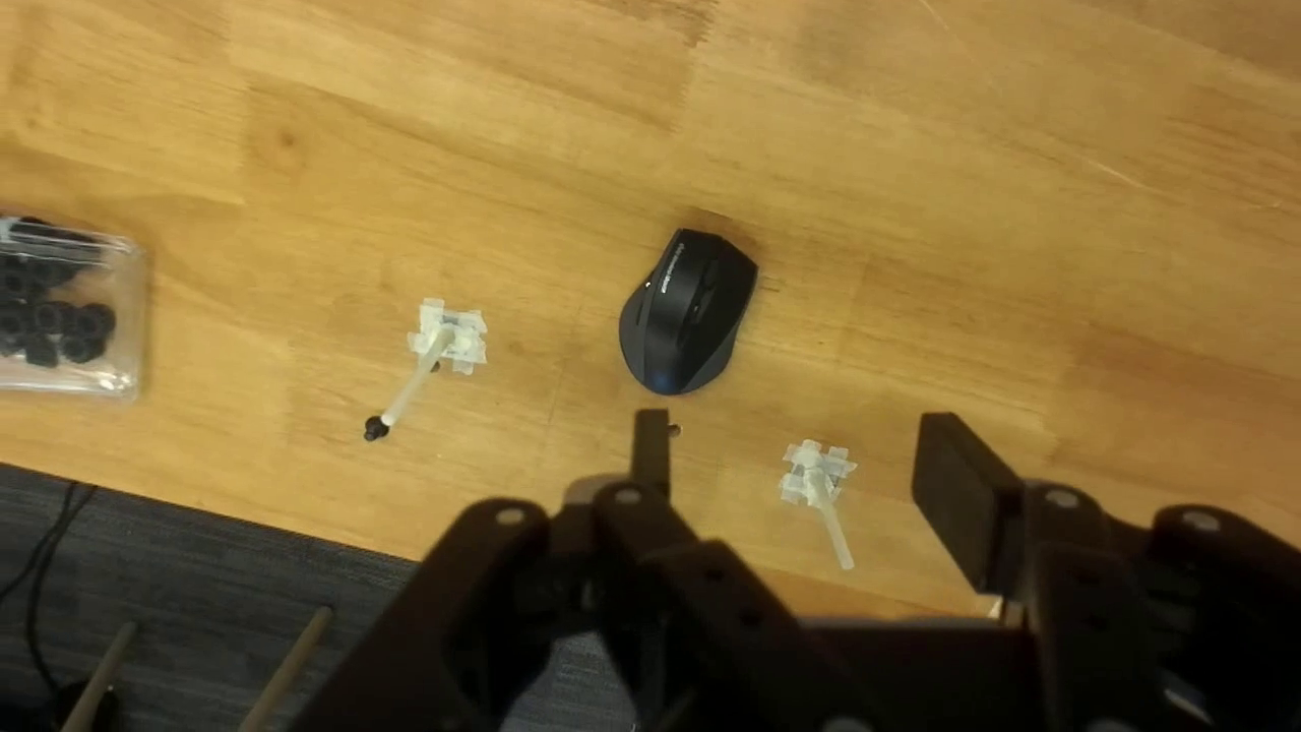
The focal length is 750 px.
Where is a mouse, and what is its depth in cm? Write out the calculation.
Position in the image: (679, 318)
Endpoints: (641, 383), (736, 248)
Span in the image = √((736 − 641)² + (383 − 248)²) = 165 px
Real span ≈ 9.7 cm
Distance = focal length × real span / span in the image = 750 × 9.7 / 165 = 44.1 cm
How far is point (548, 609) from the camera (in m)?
0.12
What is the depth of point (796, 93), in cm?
40.5
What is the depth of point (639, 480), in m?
0.13
